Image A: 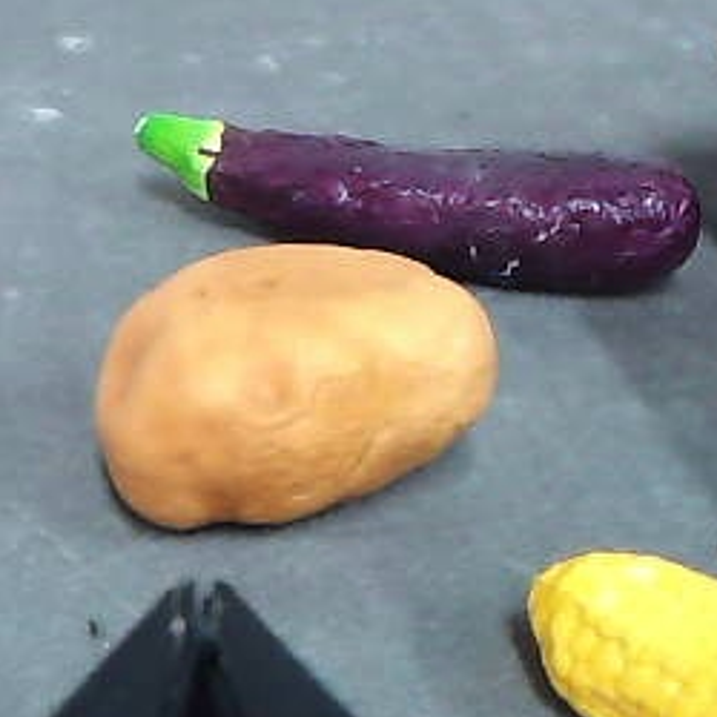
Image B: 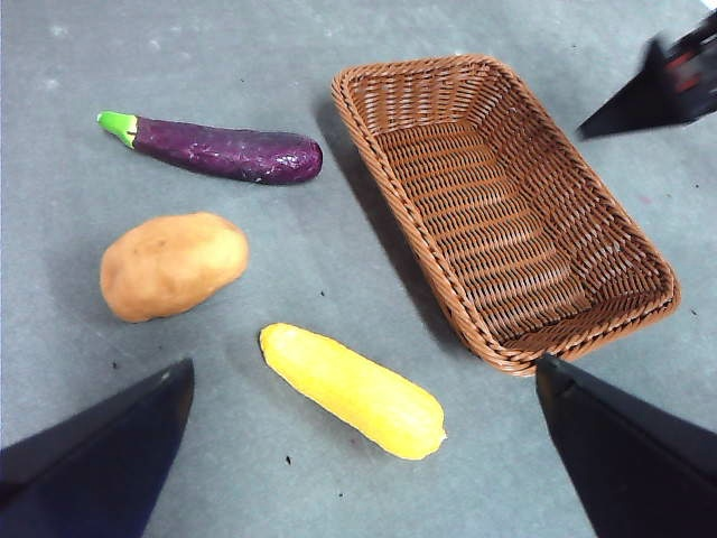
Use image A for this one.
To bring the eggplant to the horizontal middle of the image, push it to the left.
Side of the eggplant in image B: left.
